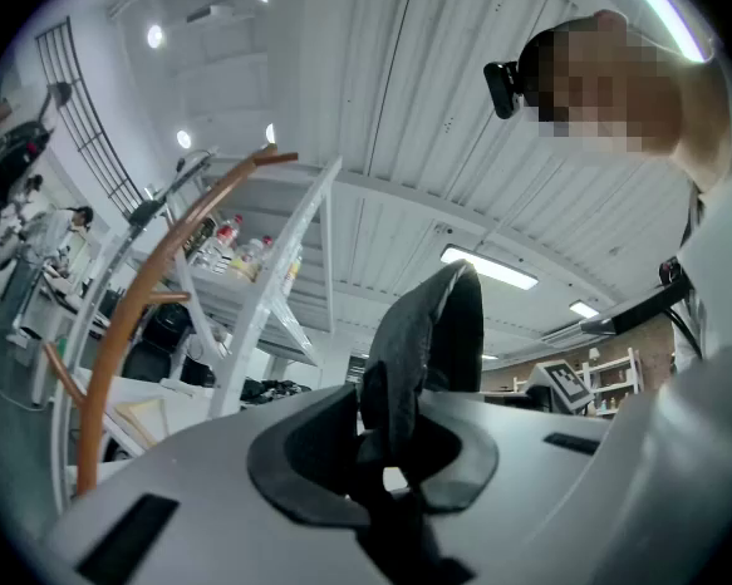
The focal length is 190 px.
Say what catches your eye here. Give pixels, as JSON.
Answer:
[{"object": "coat rack", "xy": [122, 325]}, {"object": "strap", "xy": [425, 334]}]

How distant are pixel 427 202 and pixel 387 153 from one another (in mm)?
525

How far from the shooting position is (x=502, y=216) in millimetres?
1548

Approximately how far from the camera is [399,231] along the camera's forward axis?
205.1 cm

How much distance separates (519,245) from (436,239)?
2.873 ft

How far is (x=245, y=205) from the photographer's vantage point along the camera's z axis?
0.702m

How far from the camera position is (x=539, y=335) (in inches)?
130.66

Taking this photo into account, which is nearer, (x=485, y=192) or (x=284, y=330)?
(x=284, y=330)

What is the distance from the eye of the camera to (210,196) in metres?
0.252

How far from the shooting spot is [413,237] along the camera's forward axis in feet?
6.844

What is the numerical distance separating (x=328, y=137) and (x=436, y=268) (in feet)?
6.393

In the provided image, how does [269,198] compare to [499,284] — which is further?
[499,284]

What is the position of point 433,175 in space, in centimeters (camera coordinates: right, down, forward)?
(56.6, -99.1, 140.4)

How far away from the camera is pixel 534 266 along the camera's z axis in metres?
1.870

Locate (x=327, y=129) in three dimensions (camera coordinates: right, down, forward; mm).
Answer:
(-306, -1281, 1218)

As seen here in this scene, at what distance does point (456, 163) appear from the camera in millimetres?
1267

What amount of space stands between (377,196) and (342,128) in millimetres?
615

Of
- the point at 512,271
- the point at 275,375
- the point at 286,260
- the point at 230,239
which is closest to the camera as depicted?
the point at 286,260
